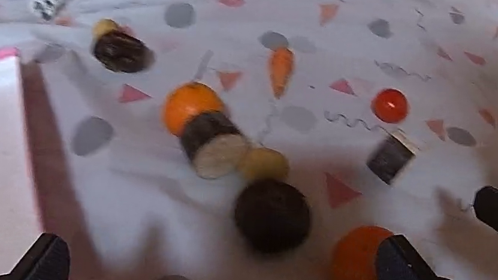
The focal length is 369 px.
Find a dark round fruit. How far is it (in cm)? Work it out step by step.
Pixel: (272, 215)
Edge pixels: (254, 180), (290, 251)
Apparent size = sqrt((290 - 254)^2 + (251 - 180)^2) = 80 px
True size: about 4.4 cm
Distance = focal length * true size / apparent size = 369 * 4.4 / 80 = 20.3 cm
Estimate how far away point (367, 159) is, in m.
0.26
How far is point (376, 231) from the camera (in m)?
0.17
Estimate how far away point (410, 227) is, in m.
0.21
